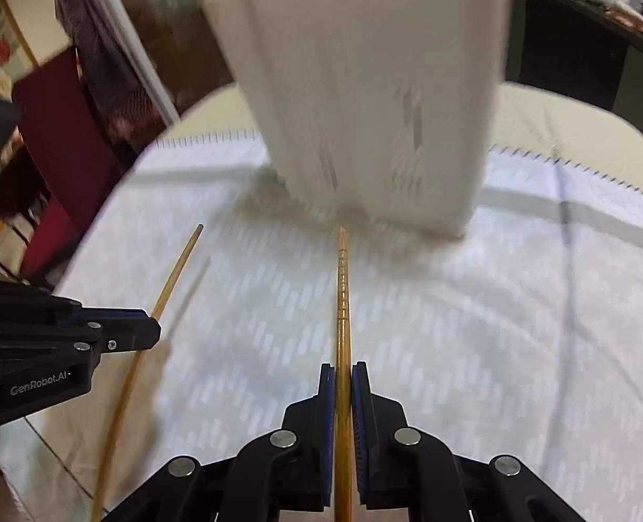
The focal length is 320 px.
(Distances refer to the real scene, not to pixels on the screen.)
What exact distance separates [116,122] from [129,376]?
4.057 feet

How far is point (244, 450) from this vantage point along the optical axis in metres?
0.070

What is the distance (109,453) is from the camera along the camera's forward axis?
0.498 feet

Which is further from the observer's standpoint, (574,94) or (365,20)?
(574,94)

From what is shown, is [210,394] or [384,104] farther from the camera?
[210,394]

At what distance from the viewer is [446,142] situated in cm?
13.2

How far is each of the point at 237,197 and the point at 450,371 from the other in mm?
200

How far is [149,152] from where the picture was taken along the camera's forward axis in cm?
35.8

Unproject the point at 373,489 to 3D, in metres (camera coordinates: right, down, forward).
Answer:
(0.011, 0.052, 0.060)

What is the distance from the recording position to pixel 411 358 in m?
0.152

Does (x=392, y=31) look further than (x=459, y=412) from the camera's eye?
No

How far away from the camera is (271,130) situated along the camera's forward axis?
0.183 meters

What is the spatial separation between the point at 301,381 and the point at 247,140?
0.241 m

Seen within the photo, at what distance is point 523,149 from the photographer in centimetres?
22.2

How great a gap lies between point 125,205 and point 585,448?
1.399ft

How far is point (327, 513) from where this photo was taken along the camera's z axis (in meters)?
0.117

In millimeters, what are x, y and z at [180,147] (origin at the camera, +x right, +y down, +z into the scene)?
(-165, -136, 338)

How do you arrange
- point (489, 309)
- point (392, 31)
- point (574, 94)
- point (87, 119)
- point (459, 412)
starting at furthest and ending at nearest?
1. point (87, 119)
2. point (574, 94)
3. point (489, 309)
4. point (459, 412)
5. point (392, 31)

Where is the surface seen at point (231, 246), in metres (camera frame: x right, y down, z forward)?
(-0.064, -0.011, 0.223)

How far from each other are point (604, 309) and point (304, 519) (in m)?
0.204

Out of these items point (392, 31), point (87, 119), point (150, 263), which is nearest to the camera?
point (392, 31)

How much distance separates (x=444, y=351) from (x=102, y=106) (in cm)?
134.1

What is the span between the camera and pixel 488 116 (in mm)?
113
